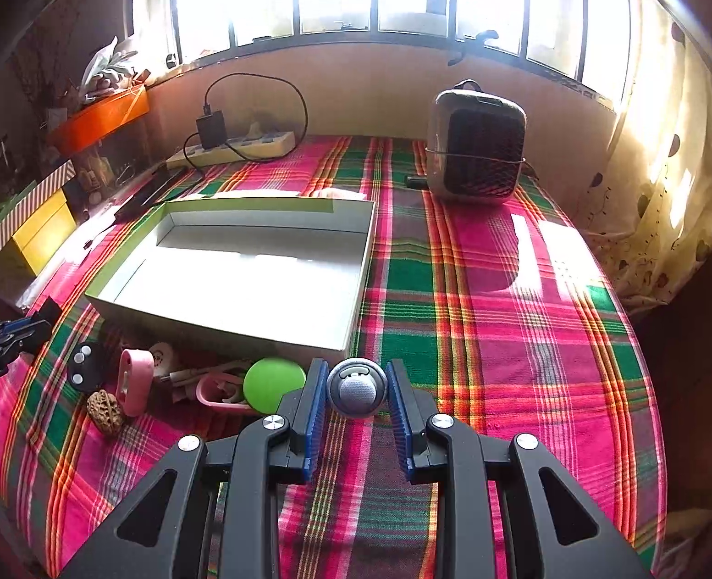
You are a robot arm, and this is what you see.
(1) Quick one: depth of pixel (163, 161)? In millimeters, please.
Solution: 515
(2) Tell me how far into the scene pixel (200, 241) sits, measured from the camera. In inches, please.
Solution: 10.2
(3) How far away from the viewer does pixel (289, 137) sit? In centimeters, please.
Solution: 43.1
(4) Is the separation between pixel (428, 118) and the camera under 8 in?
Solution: No.
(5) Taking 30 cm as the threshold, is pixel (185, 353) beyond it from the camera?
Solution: No.
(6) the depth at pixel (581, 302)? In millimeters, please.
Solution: 205
